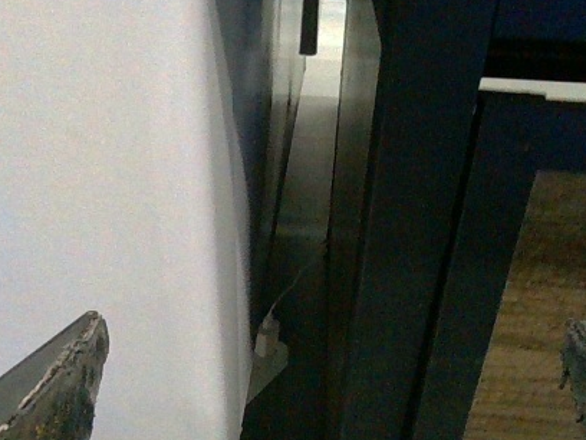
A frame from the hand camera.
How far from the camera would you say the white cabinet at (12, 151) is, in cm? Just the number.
23.5
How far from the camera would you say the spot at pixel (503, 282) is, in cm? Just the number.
29.2
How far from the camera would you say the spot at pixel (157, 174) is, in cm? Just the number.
23.6
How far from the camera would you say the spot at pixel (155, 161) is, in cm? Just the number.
23.2
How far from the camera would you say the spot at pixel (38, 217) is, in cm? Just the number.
25.2
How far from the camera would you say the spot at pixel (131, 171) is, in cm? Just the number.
23.6
